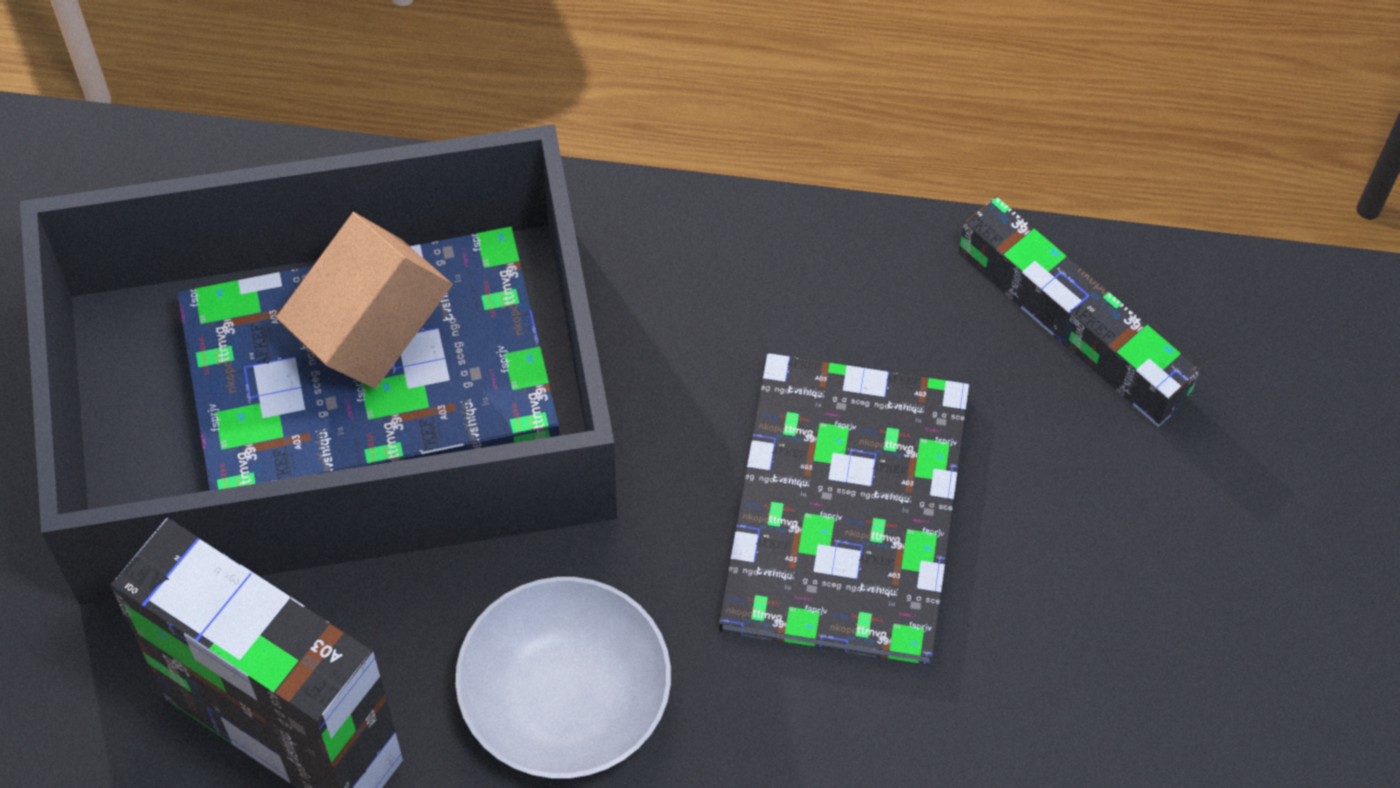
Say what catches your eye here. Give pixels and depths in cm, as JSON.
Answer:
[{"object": "bowl", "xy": [563, 677], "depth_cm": 171.5}, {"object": "box", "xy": [363, 301], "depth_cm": 171.2}]

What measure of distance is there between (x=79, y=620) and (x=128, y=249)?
274mm

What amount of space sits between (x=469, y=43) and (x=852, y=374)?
4.209 feet

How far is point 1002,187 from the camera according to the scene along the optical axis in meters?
2.885

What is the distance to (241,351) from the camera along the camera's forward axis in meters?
1.793

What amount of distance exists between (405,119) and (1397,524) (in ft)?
4.841

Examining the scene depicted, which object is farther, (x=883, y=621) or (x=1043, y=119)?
(x=1043, y=119)

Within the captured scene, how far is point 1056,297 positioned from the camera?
1813 millimetres

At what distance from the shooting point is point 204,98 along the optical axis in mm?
2930

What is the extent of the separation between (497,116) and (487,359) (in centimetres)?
117.3

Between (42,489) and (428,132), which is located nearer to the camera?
(42,489)

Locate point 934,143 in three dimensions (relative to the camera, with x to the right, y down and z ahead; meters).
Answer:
(0.274, -0.292, 2.912)

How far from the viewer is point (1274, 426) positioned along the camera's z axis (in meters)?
1.817

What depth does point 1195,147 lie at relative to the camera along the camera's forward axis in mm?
2914

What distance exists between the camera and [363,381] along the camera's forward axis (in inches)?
68.89

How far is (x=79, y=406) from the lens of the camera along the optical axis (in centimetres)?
180.6

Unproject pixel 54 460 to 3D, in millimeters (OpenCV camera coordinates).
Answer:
(-430, 44, 1661)

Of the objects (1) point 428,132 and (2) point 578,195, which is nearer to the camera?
(2) point 578,195
